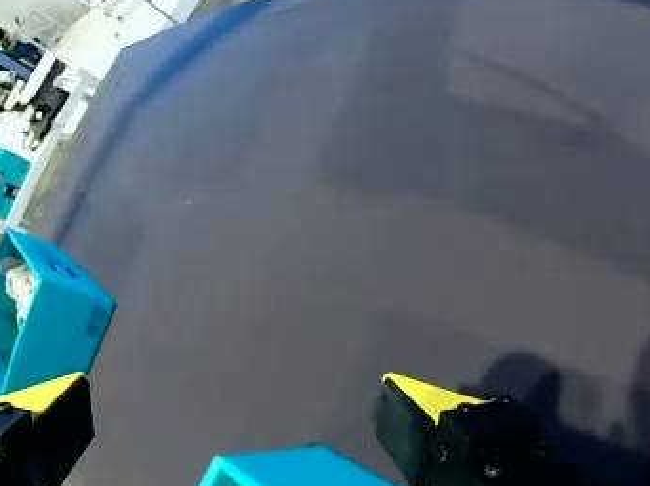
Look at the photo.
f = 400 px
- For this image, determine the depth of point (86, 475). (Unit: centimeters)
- I'd estimate 47.3 cm.
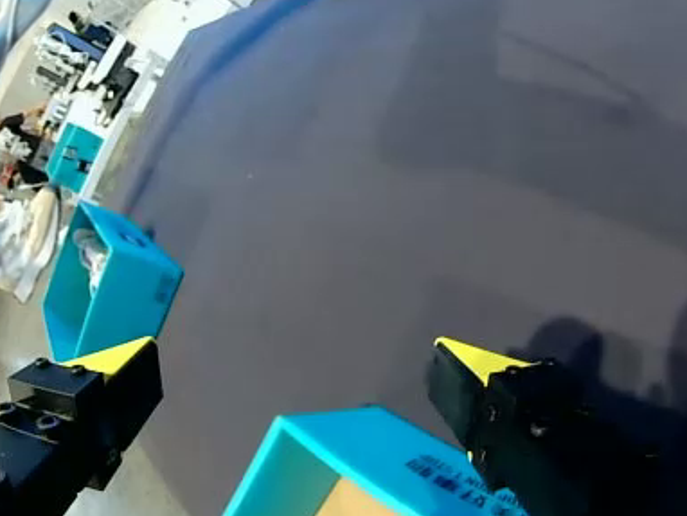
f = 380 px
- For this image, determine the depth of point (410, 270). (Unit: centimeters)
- I'd estimate 38.4 cm.
